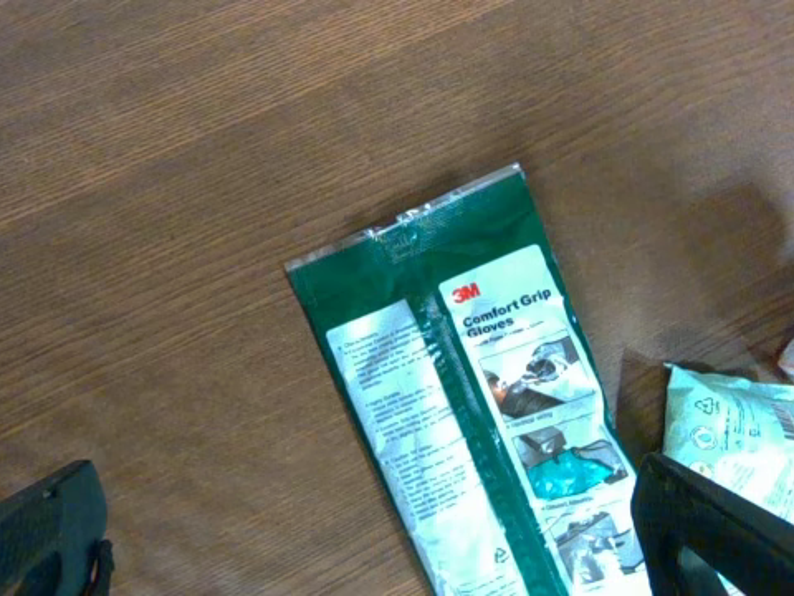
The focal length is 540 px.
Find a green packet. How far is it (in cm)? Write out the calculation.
Location: (434, 300)
Endpoints: (373, 457), (596, 373)
Apparent size = √((596 - 373)² + (457 - 373)²) = 238 px
True size ≈ 13.3 cm
Distance = focal length · true size / apparent size = 540 · 13.3 / 238 = 30.2 cm
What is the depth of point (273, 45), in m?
0.317
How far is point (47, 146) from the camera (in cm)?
30.5
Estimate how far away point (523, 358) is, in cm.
29.8
